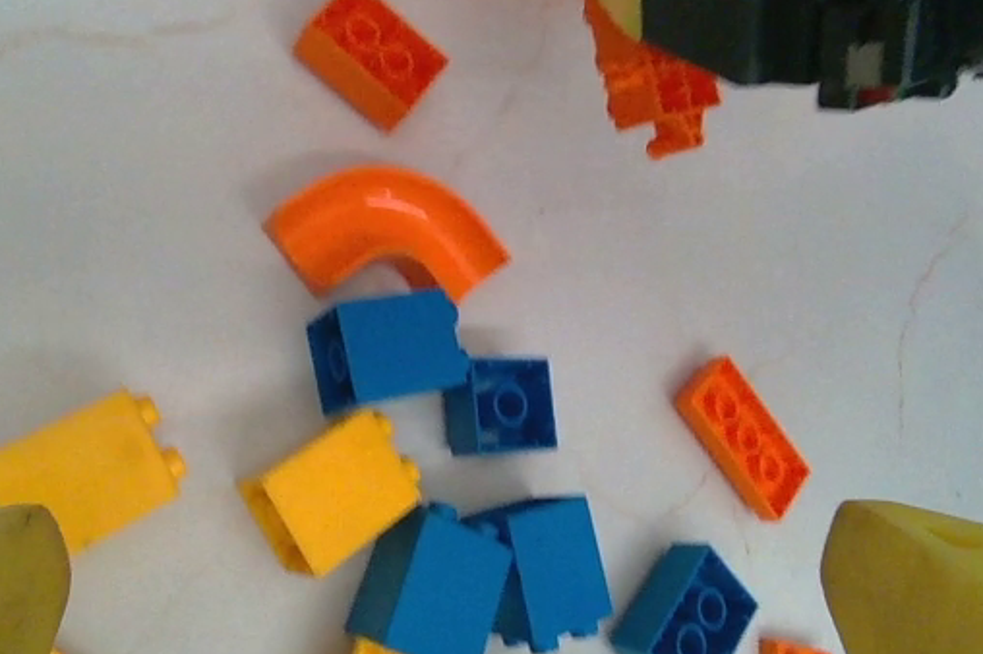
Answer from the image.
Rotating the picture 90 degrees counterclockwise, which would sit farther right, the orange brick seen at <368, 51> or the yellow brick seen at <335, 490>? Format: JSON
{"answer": "the yellow brick"}
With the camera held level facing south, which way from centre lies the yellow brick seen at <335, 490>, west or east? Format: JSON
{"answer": "east"}
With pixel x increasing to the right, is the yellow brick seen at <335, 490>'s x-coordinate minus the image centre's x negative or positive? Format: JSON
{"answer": "negative"}
